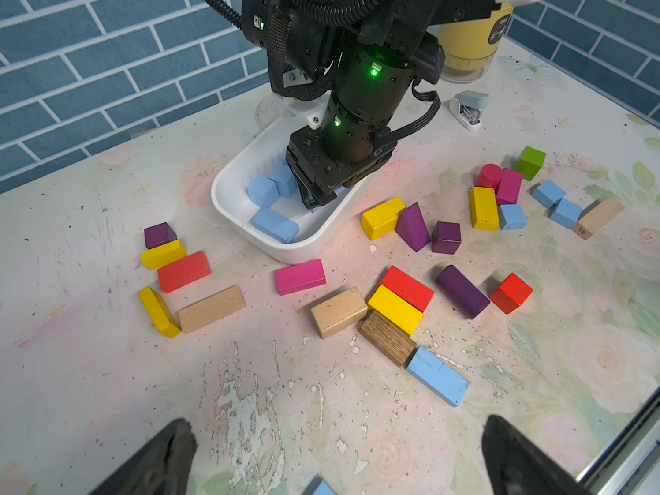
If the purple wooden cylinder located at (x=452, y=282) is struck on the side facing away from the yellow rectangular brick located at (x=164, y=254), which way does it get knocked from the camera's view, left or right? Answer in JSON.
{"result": "left"}
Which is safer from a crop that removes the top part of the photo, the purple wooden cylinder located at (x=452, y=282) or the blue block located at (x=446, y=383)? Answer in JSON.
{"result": "the blue block"}
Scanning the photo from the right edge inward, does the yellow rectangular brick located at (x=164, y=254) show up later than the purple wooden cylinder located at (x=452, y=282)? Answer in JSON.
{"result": "yes"}
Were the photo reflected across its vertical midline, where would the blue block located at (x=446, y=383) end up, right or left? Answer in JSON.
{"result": "left"}
